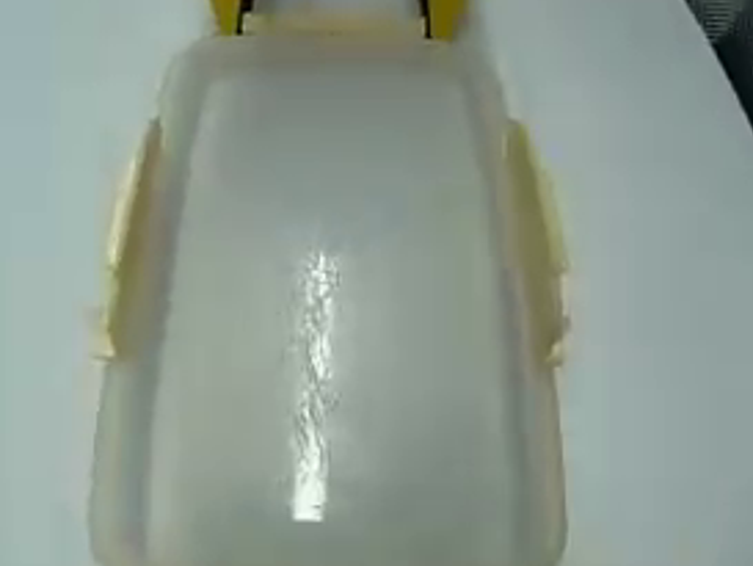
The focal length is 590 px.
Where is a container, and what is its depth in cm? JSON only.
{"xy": [337, 318], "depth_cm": 13.9}
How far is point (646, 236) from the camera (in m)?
0.16
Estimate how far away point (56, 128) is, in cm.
17.5
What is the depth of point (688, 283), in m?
0.16
